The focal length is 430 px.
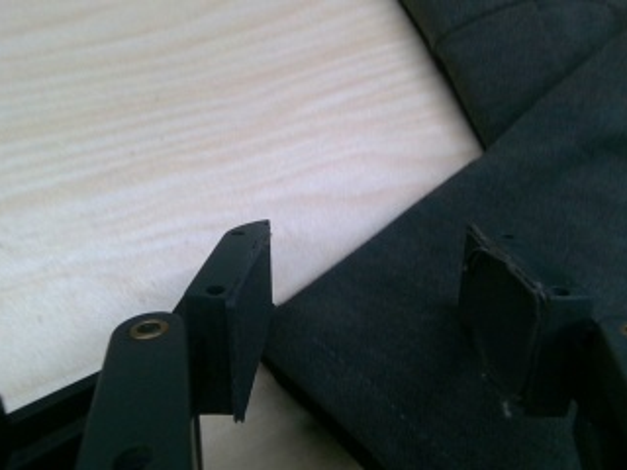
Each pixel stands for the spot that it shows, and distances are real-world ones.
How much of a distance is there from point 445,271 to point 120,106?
0.13 meters

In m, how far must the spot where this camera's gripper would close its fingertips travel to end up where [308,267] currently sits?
0.03

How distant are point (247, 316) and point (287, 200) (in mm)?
73

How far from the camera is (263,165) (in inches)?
6.01

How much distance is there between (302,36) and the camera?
0.19 m

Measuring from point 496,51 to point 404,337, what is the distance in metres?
0.14

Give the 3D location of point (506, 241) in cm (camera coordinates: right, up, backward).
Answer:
(4.2, -0.1, -8.9)

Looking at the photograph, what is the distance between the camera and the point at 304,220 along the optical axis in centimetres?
14.4

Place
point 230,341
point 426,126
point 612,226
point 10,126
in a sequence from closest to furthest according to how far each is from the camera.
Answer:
point 230,341, point 612,226, point 10,126, point 426,126

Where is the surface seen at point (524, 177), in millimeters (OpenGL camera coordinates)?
(74, 20, -145)

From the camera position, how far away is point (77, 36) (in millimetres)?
173

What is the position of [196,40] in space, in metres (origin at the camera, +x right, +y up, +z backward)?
(-0.049, 0.082, -0.181)

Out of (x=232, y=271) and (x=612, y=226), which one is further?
(x=612, y=226)

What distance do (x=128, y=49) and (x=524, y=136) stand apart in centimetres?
15.9

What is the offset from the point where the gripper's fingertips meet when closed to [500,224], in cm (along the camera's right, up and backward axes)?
(4.4, 1.1, -1.9)

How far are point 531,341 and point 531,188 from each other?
3.37 inches

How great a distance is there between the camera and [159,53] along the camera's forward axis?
17.4 cm

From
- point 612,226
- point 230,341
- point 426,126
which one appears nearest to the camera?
point 230,341

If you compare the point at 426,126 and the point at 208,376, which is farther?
the point at 426,126

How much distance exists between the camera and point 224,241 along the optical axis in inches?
3.59

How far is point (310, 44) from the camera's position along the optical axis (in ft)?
0.62

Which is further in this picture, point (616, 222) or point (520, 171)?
point (520, 171)

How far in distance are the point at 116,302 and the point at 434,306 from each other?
0.290 feet

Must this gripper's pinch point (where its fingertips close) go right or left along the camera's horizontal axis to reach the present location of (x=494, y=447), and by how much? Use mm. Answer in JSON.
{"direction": "right", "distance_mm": 23}

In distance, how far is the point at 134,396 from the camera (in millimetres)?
56

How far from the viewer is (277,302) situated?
0.366 ft

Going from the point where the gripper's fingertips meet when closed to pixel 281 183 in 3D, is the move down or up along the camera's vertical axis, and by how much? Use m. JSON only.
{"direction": "up", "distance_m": 0.026}
